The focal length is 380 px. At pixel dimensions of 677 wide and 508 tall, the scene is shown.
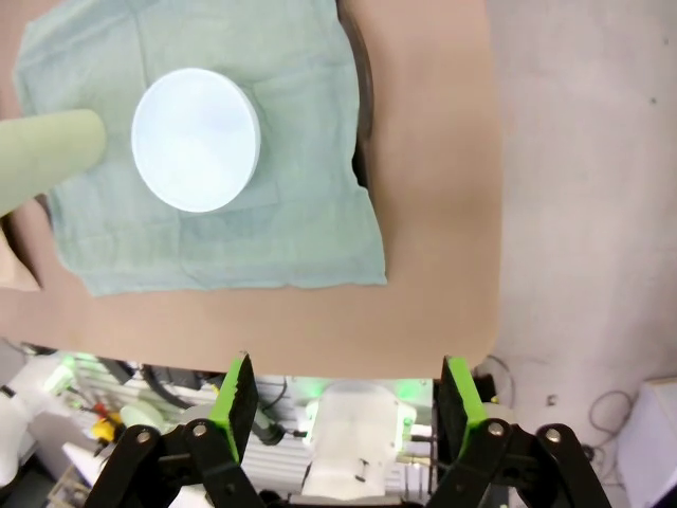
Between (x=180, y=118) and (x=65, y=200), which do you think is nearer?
(x=180, y=118)

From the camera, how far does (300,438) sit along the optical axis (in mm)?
650

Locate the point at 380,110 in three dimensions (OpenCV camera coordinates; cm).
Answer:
(3.3, -12.3, 29.3)

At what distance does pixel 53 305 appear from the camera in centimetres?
48.5

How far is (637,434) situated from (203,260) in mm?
2049

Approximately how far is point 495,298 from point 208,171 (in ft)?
0.92

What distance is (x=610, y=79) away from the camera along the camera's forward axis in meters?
0.91

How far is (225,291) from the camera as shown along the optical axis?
39.9 cm

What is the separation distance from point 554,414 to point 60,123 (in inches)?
77.09

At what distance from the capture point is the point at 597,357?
1342 mm

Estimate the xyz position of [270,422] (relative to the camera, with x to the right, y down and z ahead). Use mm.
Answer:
(-128, 296, 663)

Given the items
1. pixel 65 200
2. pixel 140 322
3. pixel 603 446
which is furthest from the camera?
pixel 603 446

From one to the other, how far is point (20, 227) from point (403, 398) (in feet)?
2.16

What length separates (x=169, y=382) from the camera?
0.71 m

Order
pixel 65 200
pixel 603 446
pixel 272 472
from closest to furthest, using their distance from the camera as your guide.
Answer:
1. pixel 65 200
2. pixel 272 472
3. pixel 603 446

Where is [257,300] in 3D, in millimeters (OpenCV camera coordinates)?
(-86, 39, 395)

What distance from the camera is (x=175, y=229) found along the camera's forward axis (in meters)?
0.36

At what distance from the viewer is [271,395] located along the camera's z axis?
2.214 ft

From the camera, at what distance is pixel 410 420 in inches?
23.48

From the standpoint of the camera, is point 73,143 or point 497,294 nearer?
point 73,143

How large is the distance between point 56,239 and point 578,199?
1.37 m

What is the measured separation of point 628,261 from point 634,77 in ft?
2.19

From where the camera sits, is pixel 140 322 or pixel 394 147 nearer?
pixel 394 147
